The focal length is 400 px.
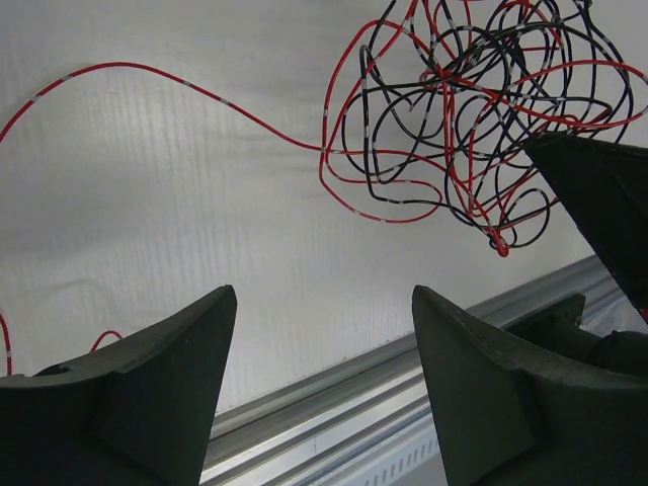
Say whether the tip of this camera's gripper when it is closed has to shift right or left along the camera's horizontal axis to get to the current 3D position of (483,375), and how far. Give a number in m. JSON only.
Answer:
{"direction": "right", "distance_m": 0.038}

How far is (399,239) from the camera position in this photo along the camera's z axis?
0.298m

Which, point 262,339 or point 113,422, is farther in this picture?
point 262,339

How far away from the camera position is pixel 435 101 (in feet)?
0.915

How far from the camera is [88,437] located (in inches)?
2.43

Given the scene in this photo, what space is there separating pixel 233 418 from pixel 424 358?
17.9cm

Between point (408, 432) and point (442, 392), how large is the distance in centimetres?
30.5

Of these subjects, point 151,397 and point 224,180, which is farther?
point 224,180

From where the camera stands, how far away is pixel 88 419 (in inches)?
2.42

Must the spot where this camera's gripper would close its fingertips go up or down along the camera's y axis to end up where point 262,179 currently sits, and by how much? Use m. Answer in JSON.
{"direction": "up", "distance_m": 0.057}

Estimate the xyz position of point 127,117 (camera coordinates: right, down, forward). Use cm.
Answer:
(-8.5, -6.0, 18.1)

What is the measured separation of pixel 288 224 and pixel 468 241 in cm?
18.5

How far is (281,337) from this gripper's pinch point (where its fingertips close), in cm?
12.6

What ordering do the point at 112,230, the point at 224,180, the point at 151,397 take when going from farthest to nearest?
1. the point at 224,180
2. the point at 112,230
3. the point at 151,397

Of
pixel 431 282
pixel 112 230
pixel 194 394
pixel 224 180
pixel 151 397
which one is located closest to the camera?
pixel 151 397

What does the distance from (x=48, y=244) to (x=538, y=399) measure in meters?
0.197

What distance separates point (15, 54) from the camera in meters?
0.155

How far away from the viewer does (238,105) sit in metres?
0.206

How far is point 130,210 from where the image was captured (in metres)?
0.193

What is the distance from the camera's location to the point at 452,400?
0.342 ft

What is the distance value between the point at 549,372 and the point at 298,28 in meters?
0.207

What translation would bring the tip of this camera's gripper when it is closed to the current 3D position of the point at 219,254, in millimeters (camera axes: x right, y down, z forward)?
(-51, -14, 75)

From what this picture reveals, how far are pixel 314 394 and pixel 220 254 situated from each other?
0.479 ft

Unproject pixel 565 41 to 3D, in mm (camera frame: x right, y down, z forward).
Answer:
(227, -186, 340)

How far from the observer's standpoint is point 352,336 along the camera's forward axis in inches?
11.91

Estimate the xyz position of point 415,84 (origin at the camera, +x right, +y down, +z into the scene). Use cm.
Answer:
(6.6, -10.5, 24.8)

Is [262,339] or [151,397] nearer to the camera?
[151,397]
